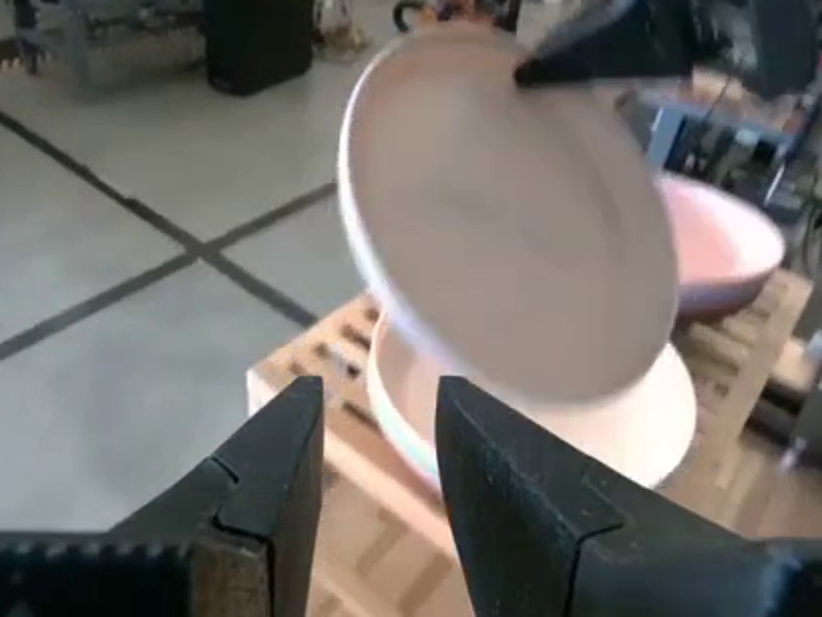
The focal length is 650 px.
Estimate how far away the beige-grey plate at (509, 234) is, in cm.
29.6
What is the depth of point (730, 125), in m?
1.397
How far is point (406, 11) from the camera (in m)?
4.278
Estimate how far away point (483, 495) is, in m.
0.083
